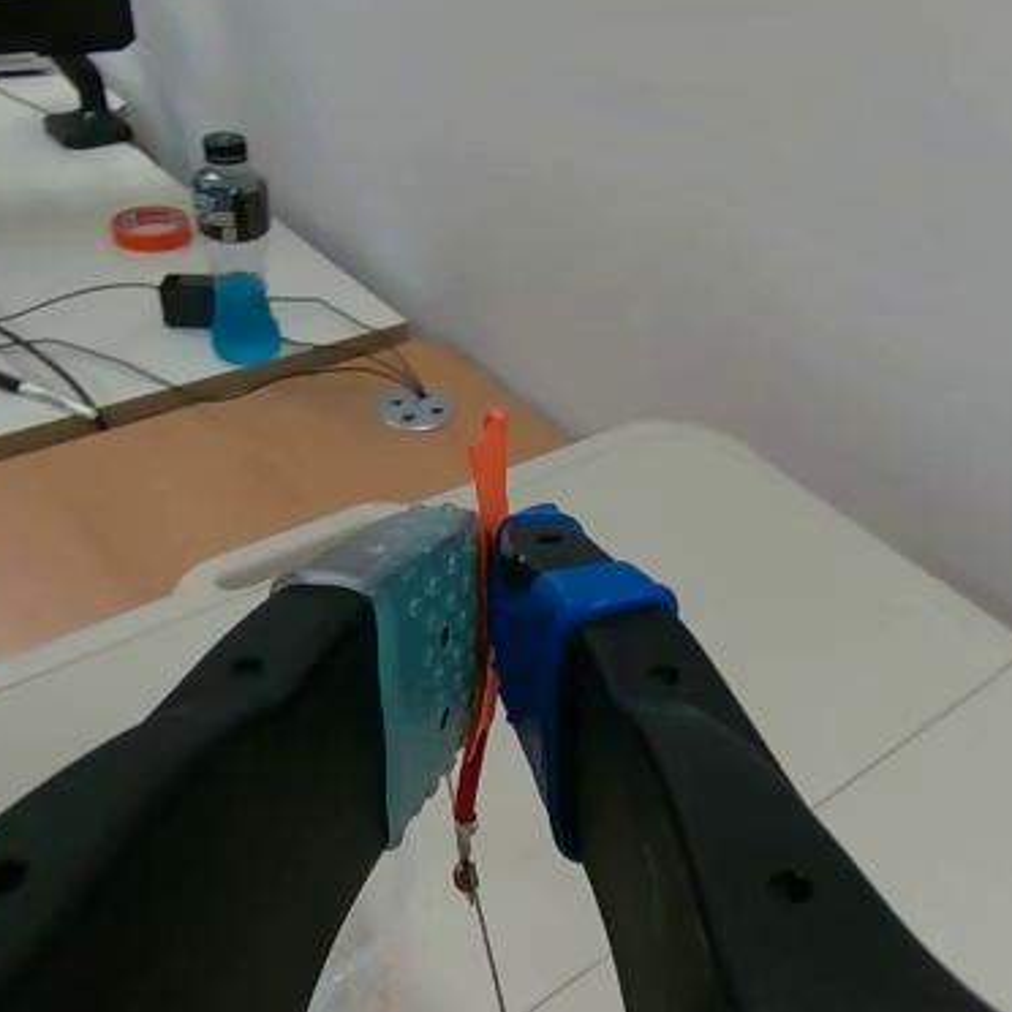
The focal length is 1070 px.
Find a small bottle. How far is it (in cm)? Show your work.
Location: (232, 199)
Edges: (225, 133), (246, 363)
Span in the image = √((246 − 225)² + (363 − 133)²) = 231 px
Physical span ≈ 22.6 cm
Depth = focal length × physical span / span in the image = 1070 × 22.6 / 231 = 104.7 cm
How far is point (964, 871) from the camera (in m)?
0.46
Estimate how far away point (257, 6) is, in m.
1.20
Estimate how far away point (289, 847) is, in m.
0.09
